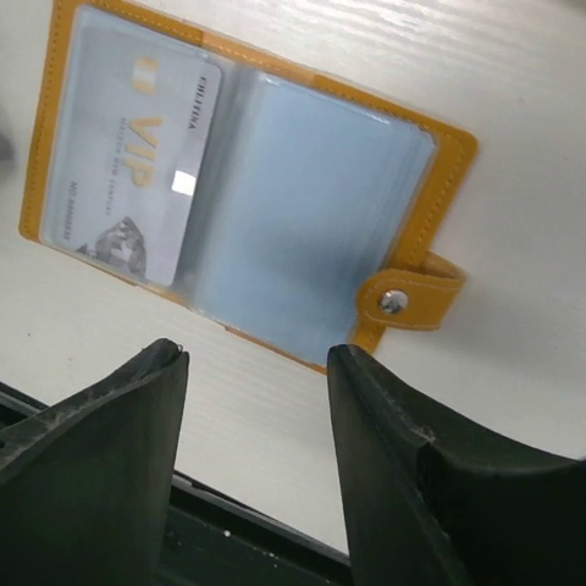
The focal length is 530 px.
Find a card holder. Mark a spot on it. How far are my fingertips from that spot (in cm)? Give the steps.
Where the fingertips would meet: at (254, 355), depth ≈ 14.9 cm
Card holder: at (236, 182), depth ≈ 18.7 cm
Ahead = object depth - fingertip depth = 18.7 - 14.9 = 3.8 cm
Right of the fingertips ≈ -0.7 cm
Down from the fingertips ≈ -5.7 cm
Distance = √(ahead² + right² + down²) = √(3.8² + (-0.7)² + (-5.7)²) = 6.9 cm
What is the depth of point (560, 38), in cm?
15.5
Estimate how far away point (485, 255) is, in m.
0.183
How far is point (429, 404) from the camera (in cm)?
9.6
